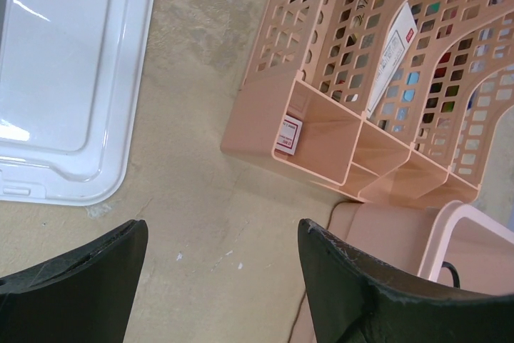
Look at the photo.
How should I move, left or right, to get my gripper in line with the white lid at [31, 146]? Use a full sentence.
With respect to the fingers, the white lid at [31, 146] is located on the left.
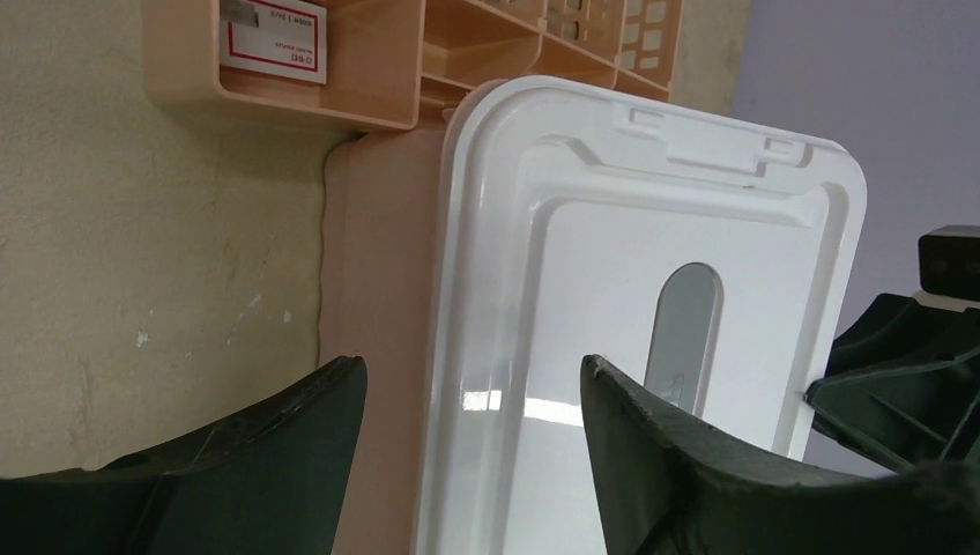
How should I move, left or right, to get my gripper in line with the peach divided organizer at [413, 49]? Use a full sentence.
With respect to the fingers, the peach divided organizer at [413, 49] is located on the left.
